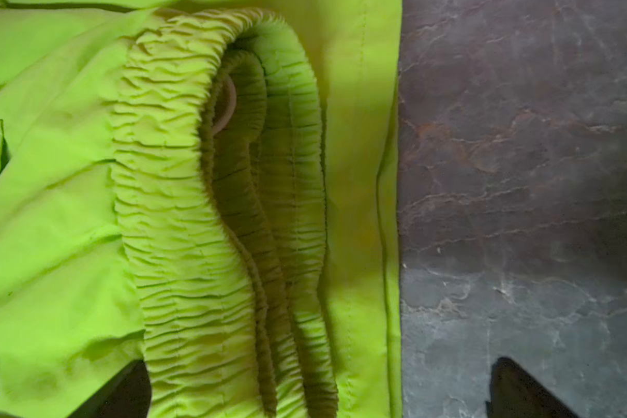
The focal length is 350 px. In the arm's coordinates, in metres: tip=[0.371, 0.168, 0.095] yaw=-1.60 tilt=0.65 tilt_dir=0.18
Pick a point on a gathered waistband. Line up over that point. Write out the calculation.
Gathered waistband: at (200, 215)
Spot straight below the gripper: (334, 326)
Offset right in the picture ≈ -0.038 m
Offset up in the picture ≈ 0.045 m
Picture right, in the arm's axes = (cos(yaw), sin(yaw)) = (cos(-1.60), sin(-1.60)) = (-0.029, -1.000)
Picture up, in the arm's axes = (-sin(yaw), cos(yaw)) = (1.000, -0.029)
Move = offset right × picture right + offset up × picture up = -0.038 × (-0.029, -1.000) + 0.045 × (1.000, -0.029) = (0.046, 0.037) m
Goal = tip + move = (0.371, 0.168) + (0.046, 0.037) = (0.417, 0.205) m
Length of the move = √(0.046² + 0.037²) = 0.059 m
Already lined up (within 0.02 m)? 0.059 ≥ 0.02, so no
